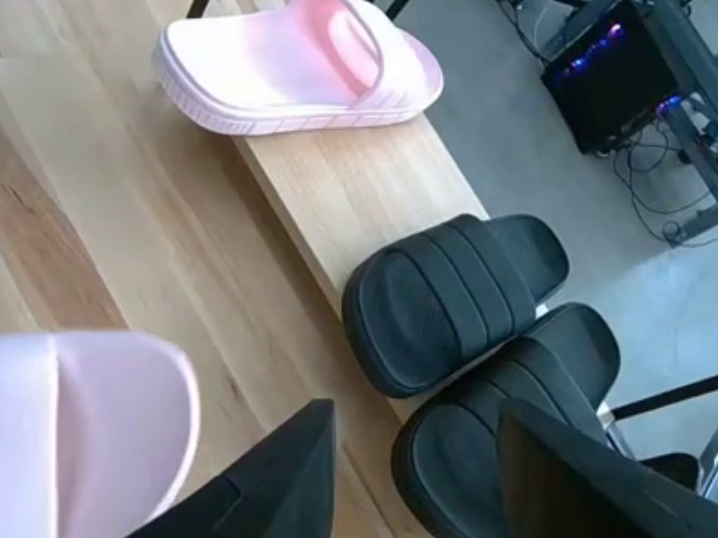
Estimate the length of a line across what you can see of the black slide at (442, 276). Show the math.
Real span: about 8.8 cm
Edges: (417, 234), (488, 350)
Apparent span = sqrt((488 - 417)^2 + (350 - 234)^2) = 136 px
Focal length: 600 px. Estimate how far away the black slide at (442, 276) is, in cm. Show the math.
Distance = focal length * real span / apparent span = 600 * 8.8 / 136 = 38.8 cm
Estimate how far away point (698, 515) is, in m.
0.064
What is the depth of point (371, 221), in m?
0.439
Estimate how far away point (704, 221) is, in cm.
285.7
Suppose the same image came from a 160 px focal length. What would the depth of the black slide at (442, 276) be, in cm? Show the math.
Distance = focal length * real span / apparent span = 160 * 8.8 / 136 = 10.4 cm
